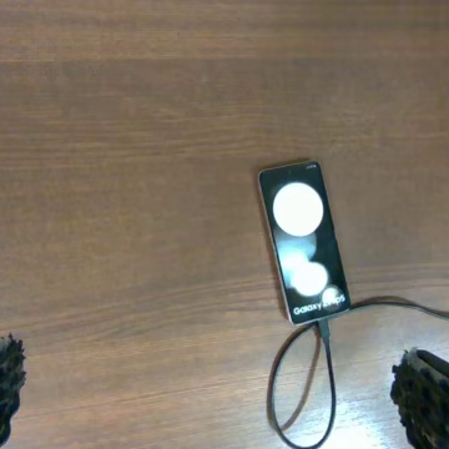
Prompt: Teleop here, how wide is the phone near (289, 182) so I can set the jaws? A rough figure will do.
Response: Maybe 70 millimetres.

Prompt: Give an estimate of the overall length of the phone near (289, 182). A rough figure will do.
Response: Around 166 millimetres long.

